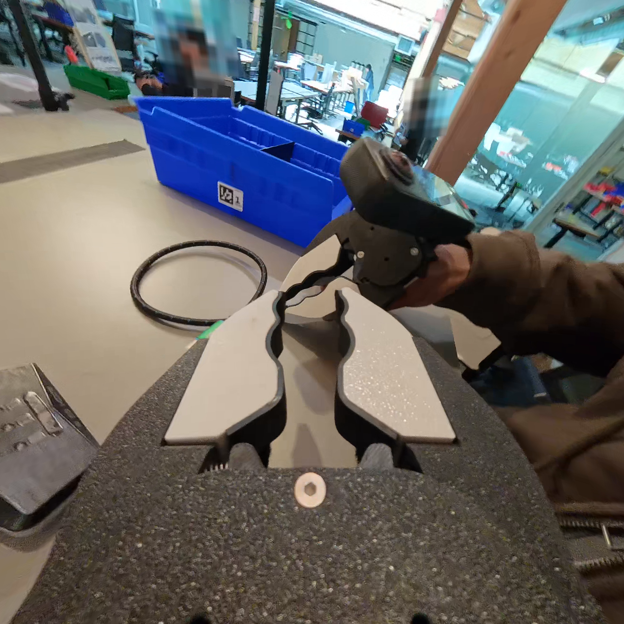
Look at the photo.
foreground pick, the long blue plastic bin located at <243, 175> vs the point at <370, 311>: point at <370, 311>
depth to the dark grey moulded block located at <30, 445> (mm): 135
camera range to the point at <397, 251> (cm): 20.0
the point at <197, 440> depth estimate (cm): 6.2
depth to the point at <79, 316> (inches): 8.5
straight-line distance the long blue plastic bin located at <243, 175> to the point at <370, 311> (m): 0.314
